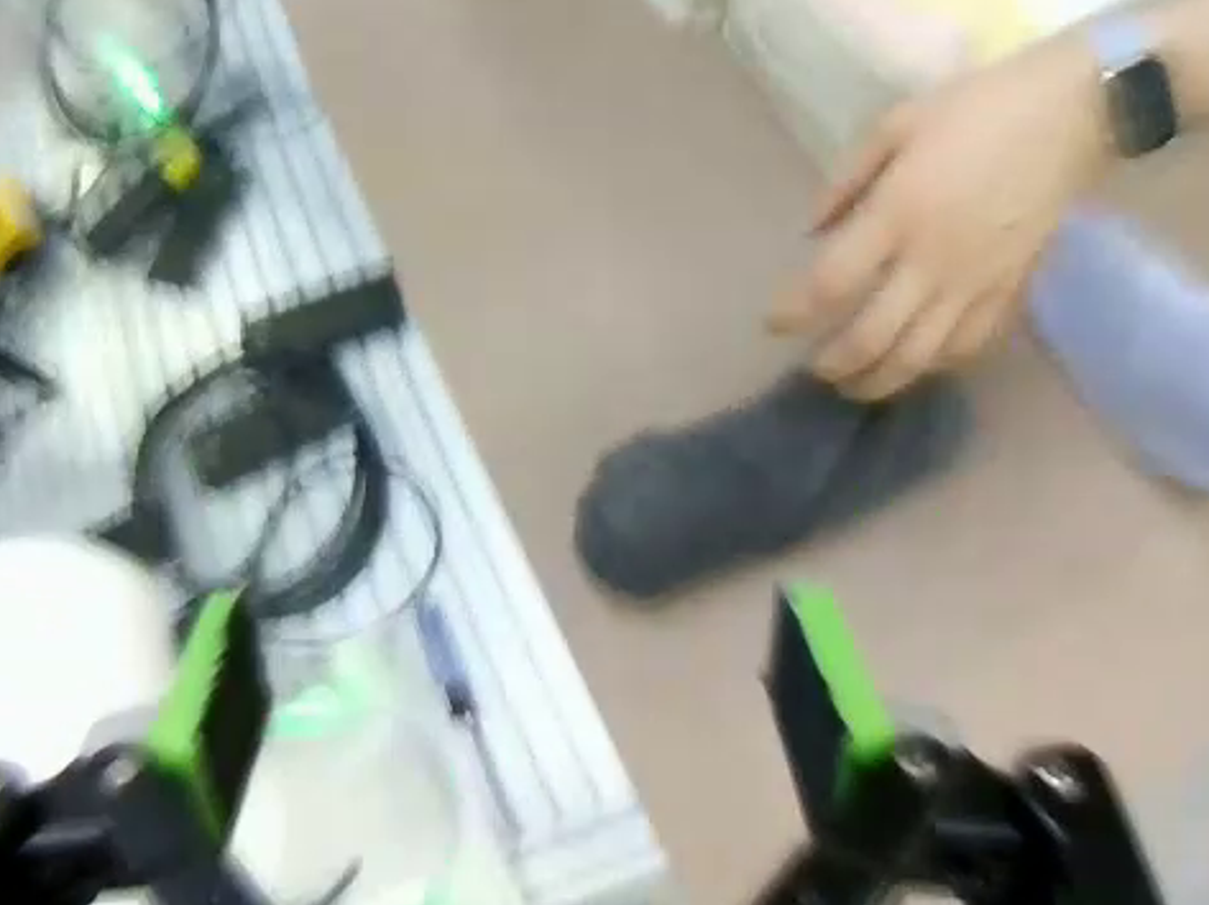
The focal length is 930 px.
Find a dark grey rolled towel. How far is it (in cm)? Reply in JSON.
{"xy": [773, 476], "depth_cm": 43.0}
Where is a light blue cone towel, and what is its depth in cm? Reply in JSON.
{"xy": [1192, 379], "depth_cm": 36.7}
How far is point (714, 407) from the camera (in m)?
0.527
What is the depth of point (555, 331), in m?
0.572
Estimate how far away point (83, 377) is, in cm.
81.8
